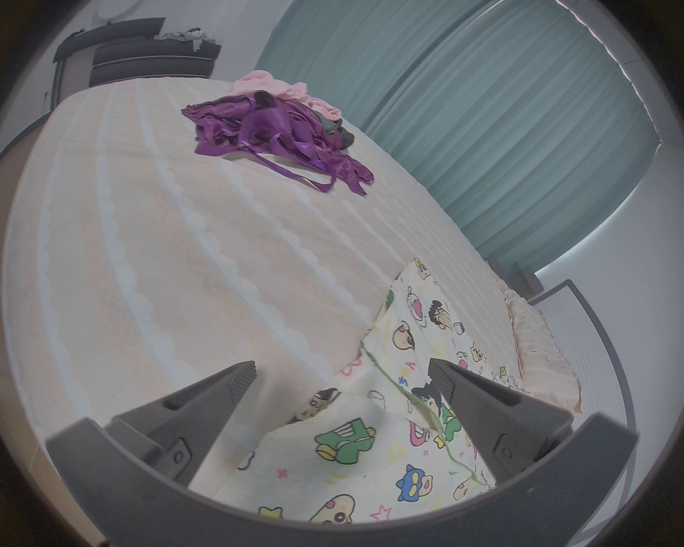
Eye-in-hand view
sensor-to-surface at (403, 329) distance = 0.209 m
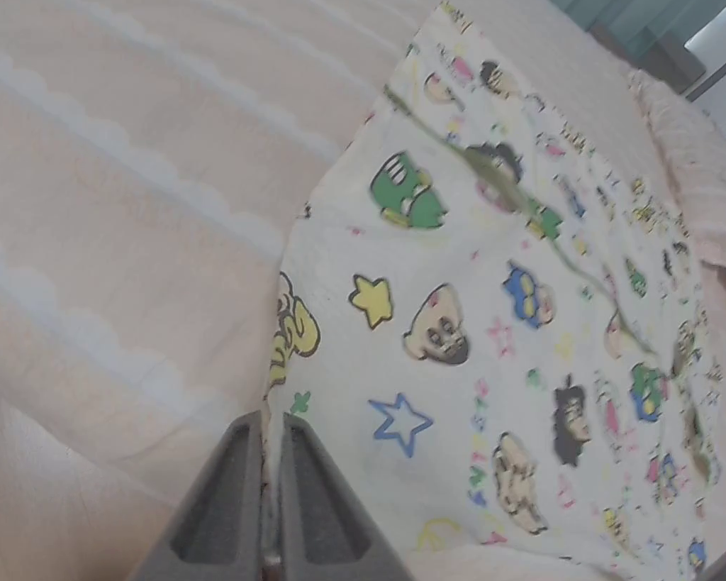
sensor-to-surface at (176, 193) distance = 0.144 m
